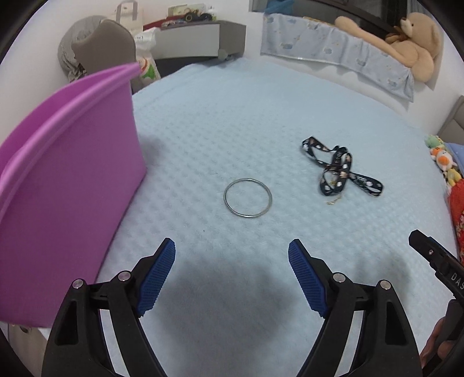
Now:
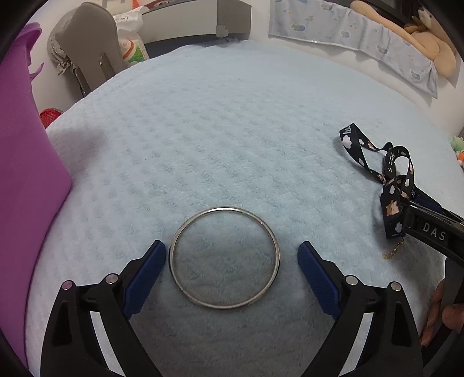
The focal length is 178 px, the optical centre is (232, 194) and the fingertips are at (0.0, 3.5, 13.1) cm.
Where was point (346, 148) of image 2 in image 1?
[305, 151]
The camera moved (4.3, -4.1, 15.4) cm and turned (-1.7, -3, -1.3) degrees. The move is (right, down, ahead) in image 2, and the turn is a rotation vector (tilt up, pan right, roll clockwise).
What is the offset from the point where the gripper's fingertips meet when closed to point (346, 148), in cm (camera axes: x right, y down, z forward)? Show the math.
In image 1: (305, 151)
Lens distortion: too large to triangulate
Estimated depth ≈ 15.8 cm
Right of the camera ≈ 12.2 cm
Down from the camera ≈ -4.9 cm
From the fingertips = (right, down, depth) − fingertips = (12.2, -4.9, 15.8) − (0.0, 3.5, 13.1) = (12.2, -8.4, 2.7) cm
Between the fingers? no
